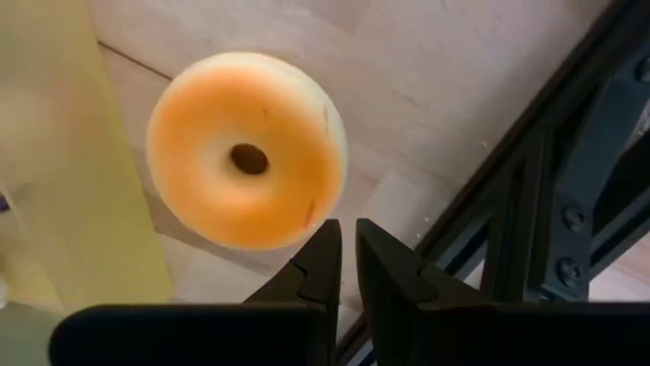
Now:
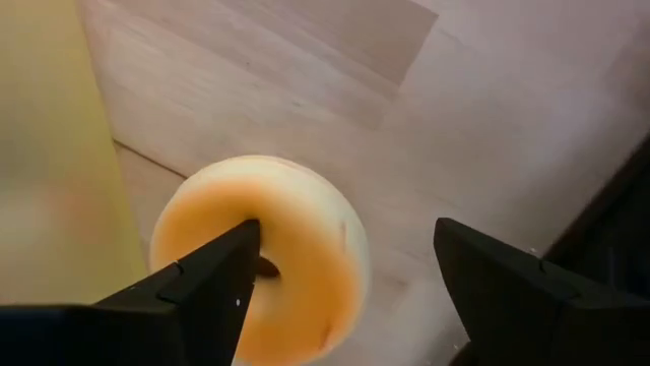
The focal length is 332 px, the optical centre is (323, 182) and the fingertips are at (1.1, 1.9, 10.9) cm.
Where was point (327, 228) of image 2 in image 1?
[310, 112]
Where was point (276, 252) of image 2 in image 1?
[263, 139]
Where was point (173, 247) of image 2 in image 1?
[169, 138]
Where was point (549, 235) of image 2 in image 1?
[498, 132]
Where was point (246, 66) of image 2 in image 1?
out of view
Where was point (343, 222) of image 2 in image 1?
[325, 108]
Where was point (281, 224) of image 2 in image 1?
[269, 111]
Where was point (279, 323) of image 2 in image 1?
[267, 209]
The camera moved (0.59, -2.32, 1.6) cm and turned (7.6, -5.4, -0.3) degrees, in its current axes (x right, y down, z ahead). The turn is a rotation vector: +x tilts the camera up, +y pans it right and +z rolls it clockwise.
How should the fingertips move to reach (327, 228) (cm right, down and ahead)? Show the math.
In image 1: (310, 112)
Lens distortion: small
With the camera's turn undone = (310, 112) rotated by (-7.6, 5.4, 0.3) degrees = (342, 157)
Shift in y = 157 − 228 = -71 px
Pixels from centre = 157 − 182 = -25 px
Depth = (focal length × move down − pixels from centre × move ahead) ÷ shift = (332 × (-2.32) − (-25) × 1.6) ÷ (-71) = (-770.24 − (-40)) ÷ (-71) = -730.24 ÷ (-71) = 10.3 cm
Right of the camera = (x − centre x) × depth ÷ focal length = (327 − 323) × 10.3 ÷ 332 = 0.1 cm
Down from the camera = (y − centre y) × depth ÷ focal length = (228 − 182) × 10.3 ÷ 332 = 1.4 cm
Offset = (right, down, depth) − fingertips = (0.1, 1.4, 10.3) − (1.1, 1.9, 10.9) = (-1.0, -0.5, -0.6) cm
Would the fingertips close on that exact spot? yes
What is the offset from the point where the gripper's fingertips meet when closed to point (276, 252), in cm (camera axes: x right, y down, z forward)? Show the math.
In image 1: (263, 139)
Lens distortion: small
With the camera's turn undone = (263, 139) rotated by (-7.6, 5.4, 0.3) degrees = (295, 183)
Shift in y = 183 − 252 = -69 px
Pixels from centre = 183 − 182 = 1 px
Depth = (focal length × move down − pixels from centre × move ahead) ÷ shift = (332 × (-2.32) − 1 × 1.6) ÷ (-69) = (-770.24 − 1.6) ÷ (-69) = -771.84 ÷ (-69) = 11.2 cm
Right of the camera = (x − centre x) × depth ÷ focal length = (276 − 323) × 11.2 ÷ 332 = -1.6 cm
Down from the camera = (y − centre y) × depth ÷ focal length = (252 − 182) × 11.2 ÷ 332 = 2.4 cm
Offset = (right, down, depth) − fingertips = (-1.6, 2.4, 11.2) − (1.1, 1.9, 10.9) = (-2.7, 0.5, 0.3) cm
Would the fingertips close on that exact spot? maybe
